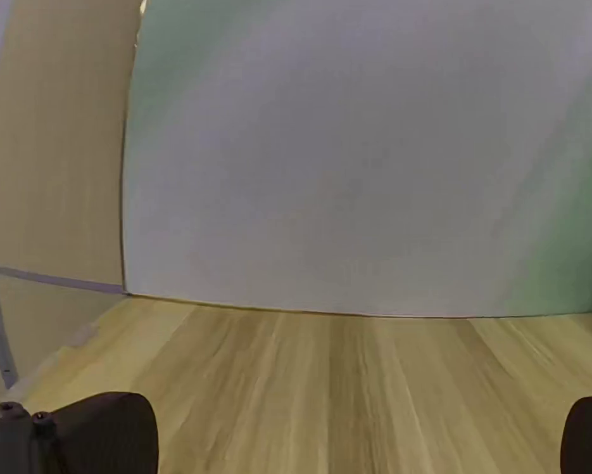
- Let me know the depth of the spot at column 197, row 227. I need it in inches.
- Looks like 21.9 in.
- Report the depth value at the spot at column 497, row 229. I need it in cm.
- The spot at column 497, row 229 sits about 51.2 cm away.
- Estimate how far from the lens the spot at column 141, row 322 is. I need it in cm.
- I'd estimate 50.9 cm.
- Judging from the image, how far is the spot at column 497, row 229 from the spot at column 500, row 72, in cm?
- My estimate is 25.5 cm.
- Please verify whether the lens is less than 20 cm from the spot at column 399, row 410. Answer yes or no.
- No.
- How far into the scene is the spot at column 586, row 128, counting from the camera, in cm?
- It's roughly 46.2 cm from the lens.
